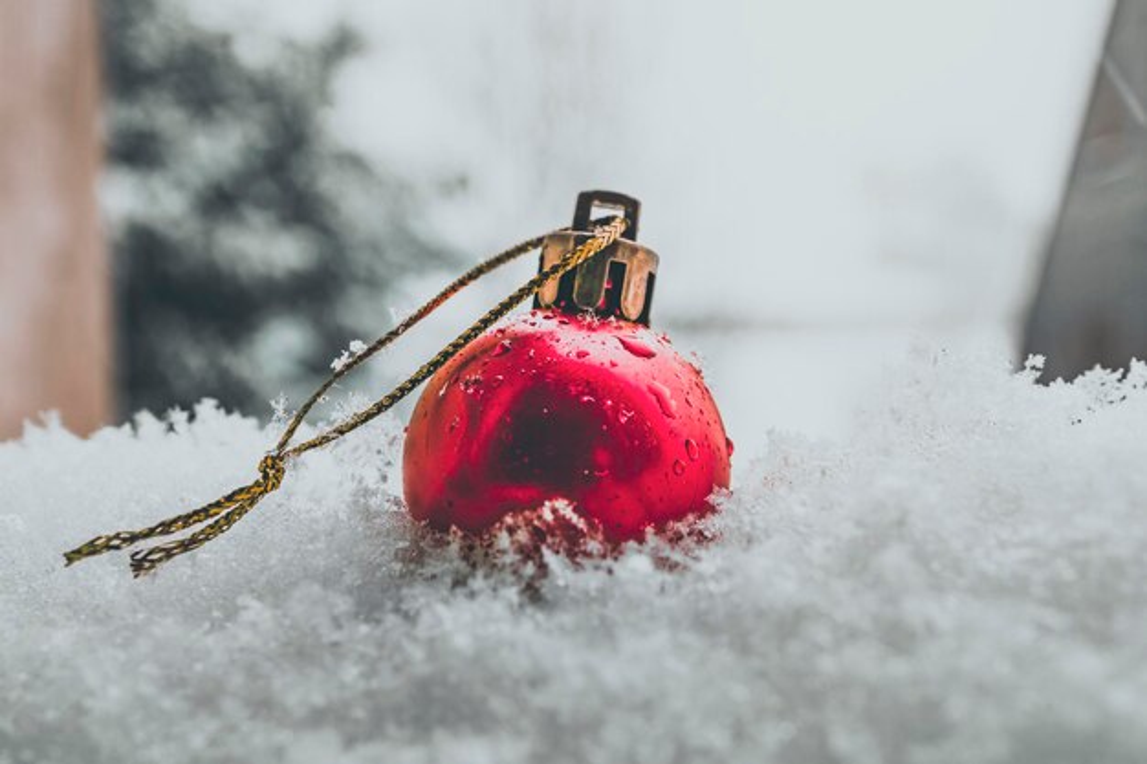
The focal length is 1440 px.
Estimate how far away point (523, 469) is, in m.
0.130
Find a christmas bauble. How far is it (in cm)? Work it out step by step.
Pixel: (568, 413)
Endpoints: (404, 468), (700, 372)
Span in pixels = √((700 − 404)² + (468 − 372)²) = 311 px
True span ≈ 2.9 cm
Distance = focal length × true span ÷ span in pixels = 1440 × 2.9 ÷ 311 = 13.4 cm
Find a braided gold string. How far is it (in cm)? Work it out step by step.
Pixel: (356, 420)
Endpoints: (70, 563), (620, 217)
Span in pixels = √((620 − 70)² + (563 − 217)²) = 650 px
True span ≈ 6.2 cm
Distance = focal length × true span ÷ span in pixels = 1440 × 6.2 ÷ 650 = 13.7 cm
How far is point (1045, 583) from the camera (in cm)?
11.0
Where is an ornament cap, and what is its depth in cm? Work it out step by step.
Pixel: (605, 270)
Endpoints: (600, 316), (603, 191)
Span in pixels = √((603 − 600)² + (316 − 191)²) = 125 px
True span ≈ 1.2 cm
Distance = focal length × true span ÷ span in pixels = 1440 × 1.2 ÷ 125 = 13.8 cm
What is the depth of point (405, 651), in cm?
11.6
